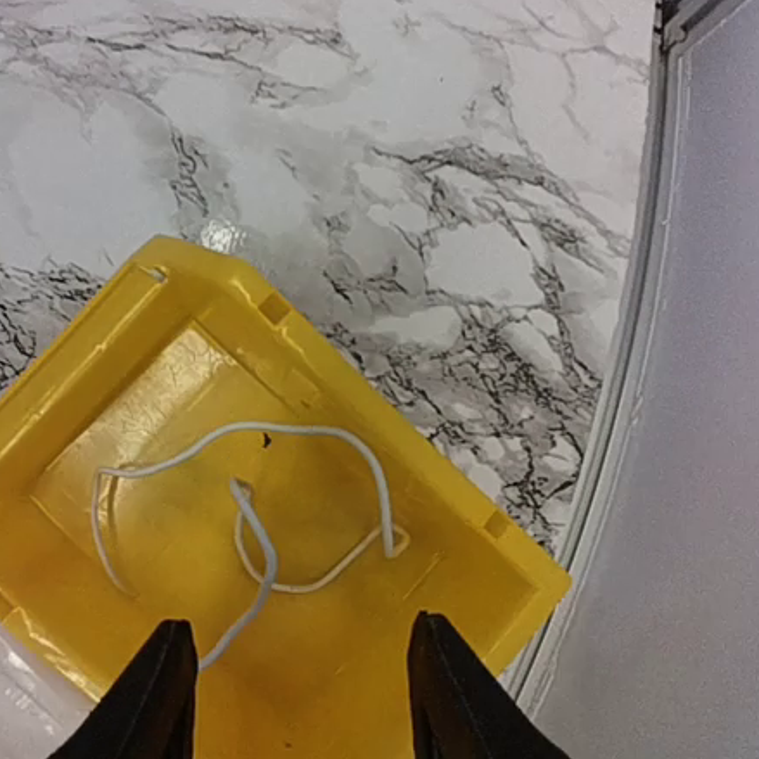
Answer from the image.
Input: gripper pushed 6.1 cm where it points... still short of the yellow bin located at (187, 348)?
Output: Yes
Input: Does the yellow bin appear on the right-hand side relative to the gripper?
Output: No
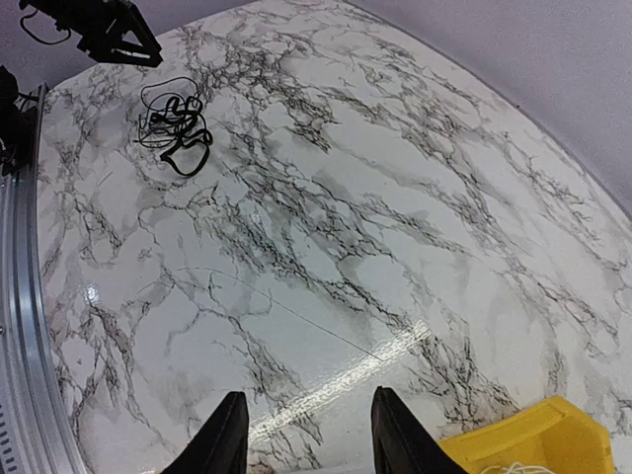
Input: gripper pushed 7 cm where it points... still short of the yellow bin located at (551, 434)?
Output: No
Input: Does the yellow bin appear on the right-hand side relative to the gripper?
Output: Yes
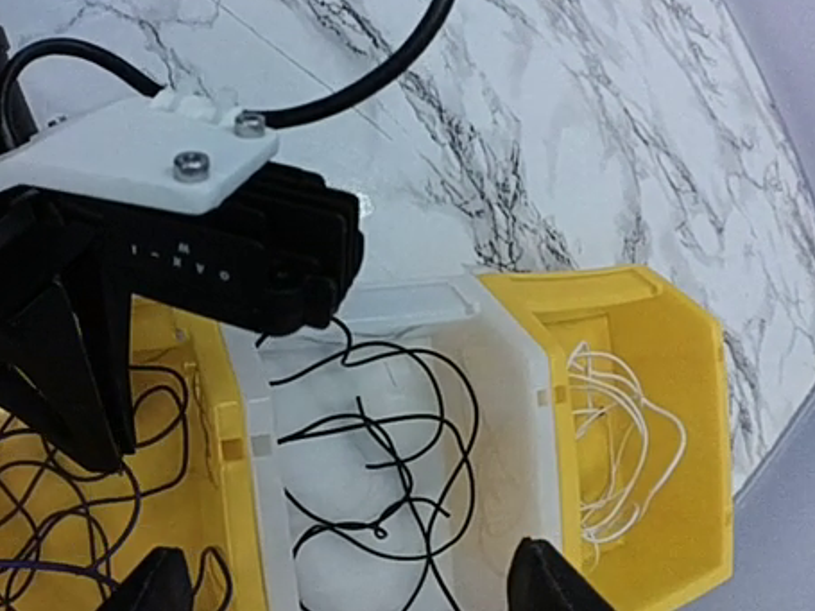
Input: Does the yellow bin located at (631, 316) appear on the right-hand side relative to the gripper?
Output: Yes
